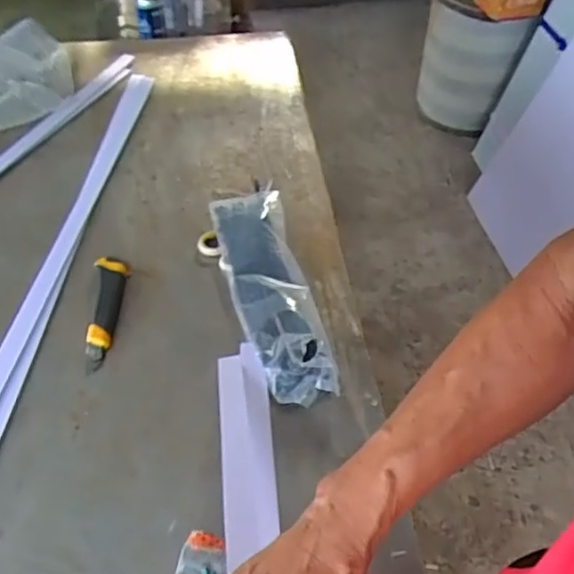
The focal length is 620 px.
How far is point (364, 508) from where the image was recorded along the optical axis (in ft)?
1.269

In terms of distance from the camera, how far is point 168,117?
3.395 feet

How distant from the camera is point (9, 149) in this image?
0.986m

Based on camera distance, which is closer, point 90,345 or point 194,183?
point 90,345

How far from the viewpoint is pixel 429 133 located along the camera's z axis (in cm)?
240.4

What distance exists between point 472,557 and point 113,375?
96.8 centimetres

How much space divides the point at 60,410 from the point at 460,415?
0.453 m

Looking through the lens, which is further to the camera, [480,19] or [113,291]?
[480,19]

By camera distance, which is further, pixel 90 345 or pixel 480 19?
pixel 480 19

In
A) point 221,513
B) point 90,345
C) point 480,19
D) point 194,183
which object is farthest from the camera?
point 480,19

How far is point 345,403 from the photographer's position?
0.671m

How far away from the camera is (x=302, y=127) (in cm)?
103.1

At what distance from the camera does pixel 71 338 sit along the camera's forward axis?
728 mm

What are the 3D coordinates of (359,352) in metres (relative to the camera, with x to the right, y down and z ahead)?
(0.084, 0.076, 0.716)

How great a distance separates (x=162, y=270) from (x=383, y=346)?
0.993 meters

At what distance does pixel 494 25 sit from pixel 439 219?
0.648m

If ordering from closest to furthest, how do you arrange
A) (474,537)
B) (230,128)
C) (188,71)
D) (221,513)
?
1. (221,513)
2. (230,128)
3. (188,71)
4. (474,537)

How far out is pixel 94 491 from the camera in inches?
23.60

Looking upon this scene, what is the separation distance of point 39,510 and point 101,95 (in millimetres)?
732

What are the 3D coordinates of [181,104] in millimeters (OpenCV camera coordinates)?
(-180, -310, 1050)

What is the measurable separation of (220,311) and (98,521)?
0.278 meters

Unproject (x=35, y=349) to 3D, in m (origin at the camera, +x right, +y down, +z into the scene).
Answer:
(-0.291, 0.072, 0.708)

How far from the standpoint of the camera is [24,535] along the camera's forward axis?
22.56 inches
